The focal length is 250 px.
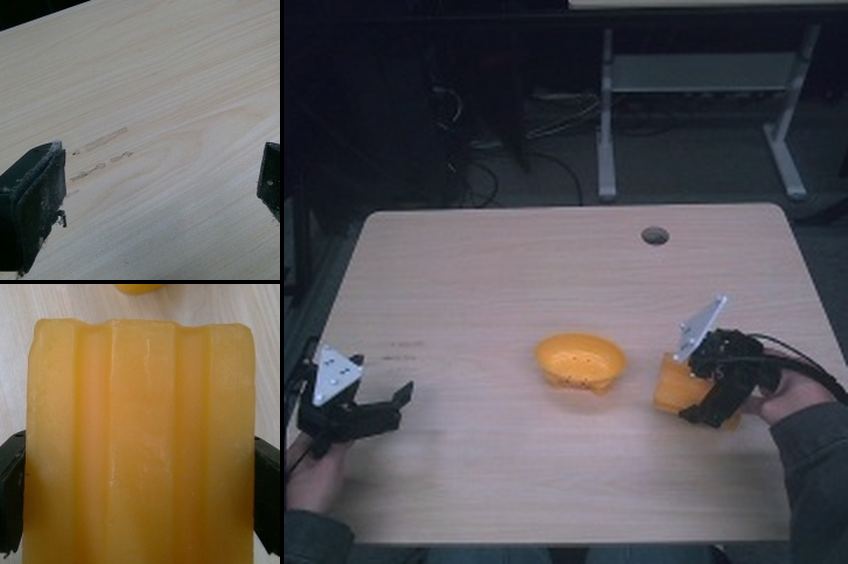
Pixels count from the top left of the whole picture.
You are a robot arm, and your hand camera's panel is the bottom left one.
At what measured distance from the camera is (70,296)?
0.17 meters

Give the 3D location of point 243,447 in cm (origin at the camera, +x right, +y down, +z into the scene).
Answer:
(3.0, 0.7, 7.9)

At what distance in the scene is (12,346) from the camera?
0.509 ft

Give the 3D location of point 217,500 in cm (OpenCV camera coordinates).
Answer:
(2.2, 2.2, 7.7)

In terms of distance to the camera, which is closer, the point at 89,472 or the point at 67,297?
the point at 89,472

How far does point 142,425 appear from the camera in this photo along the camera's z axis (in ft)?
0.24

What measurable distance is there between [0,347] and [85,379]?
0.12 m

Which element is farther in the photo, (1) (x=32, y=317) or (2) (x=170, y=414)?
(1) (x=32, y=317)

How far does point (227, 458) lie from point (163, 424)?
2.2cm

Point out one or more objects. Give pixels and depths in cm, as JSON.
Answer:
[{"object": "block", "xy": [140, 442], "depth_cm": 7.2}]

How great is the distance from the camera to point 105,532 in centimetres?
7.1

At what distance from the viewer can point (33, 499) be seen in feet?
0.23

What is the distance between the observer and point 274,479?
0.07 m

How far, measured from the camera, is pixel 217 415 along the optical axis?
0.253 ft

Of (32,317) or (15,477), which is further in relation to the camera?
(32,317)

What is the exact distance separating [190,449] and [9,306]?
0.15m

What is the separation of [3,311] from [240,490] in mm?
170

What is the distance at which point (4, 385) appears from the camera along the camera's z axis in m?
0.15
